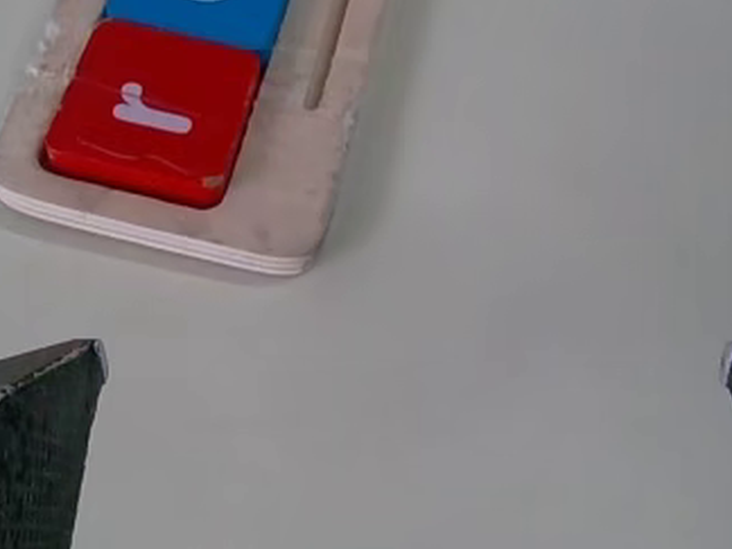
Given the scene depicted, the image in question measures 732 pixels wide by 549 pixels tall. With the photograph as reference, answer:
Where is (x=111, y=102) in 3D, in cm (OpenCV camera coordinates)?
(-4.4, -2.9, 15.3)

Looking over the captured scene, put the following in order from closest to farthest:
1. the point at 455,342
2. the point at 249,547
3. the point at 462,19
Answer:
the point at 249,547 → the point at 455,342 → the point at 462,19

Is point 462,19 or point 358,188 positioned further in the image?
point 462,19

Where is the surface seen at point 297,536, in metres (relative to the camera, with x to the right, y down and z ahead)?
(-0.010, 0.039, 0.132)

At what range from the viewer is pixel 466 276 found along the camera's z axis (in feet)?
0.516

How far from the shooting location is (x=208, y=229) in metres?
0.150

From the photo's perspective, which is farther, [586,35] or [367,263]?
[586,35]

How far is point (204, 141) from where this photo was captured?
15.2 cm

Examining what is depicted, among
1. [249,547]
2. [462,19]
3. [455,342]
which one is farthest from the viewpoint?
[462,19]

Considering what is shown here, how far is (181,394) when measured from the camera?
0.140m

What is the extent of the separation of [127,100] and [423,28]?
63 mm

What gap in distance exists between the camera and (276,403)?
141 millimetres

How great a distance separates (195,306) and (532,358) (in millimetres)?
57

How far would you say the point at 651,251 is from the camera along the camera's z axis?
0.543 ft

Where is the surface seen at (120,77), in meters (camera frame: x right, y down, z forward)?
(-0.043, -0.034, 0.155)

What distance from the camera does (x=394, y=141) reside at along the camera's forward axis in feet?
0.551

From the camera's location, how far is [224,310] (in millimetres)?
147

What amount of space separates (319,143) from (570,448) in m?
0.068

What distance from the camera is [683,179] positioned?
175mm

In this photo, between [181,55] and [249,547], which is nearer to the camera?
[249,547]

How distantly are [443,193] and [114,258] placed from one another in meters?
0.060

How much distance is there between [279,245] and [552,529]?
6.4cm

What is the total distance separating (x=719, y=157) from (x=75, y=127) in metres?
0.122
